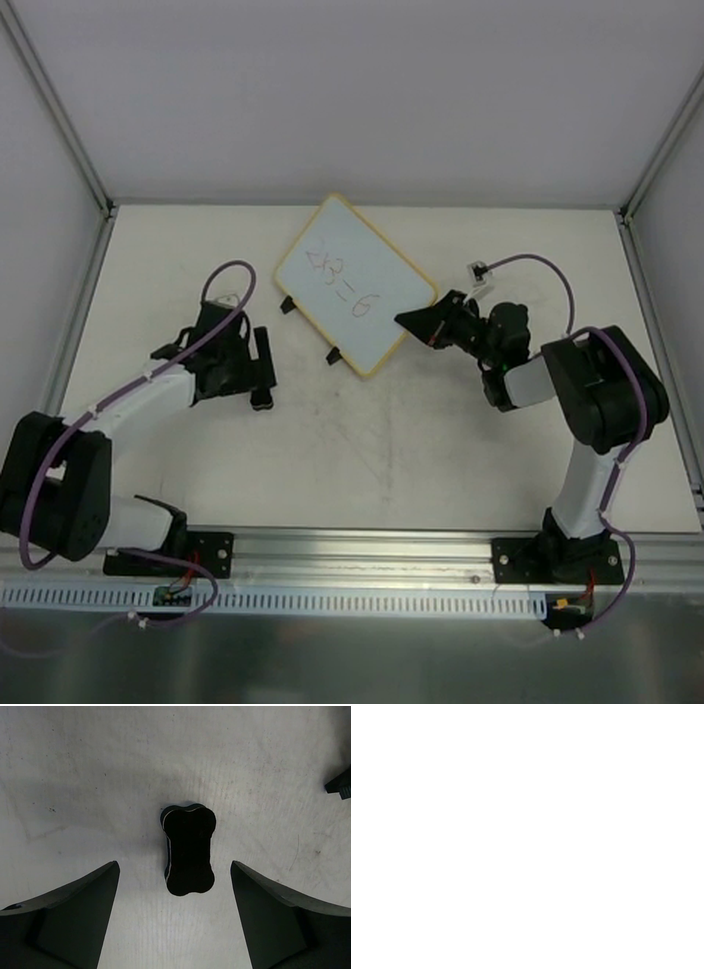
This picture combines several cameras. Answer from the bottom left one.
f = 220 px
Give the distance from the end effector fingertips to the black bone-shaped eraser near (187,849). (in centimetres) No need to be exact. 2 cm away.
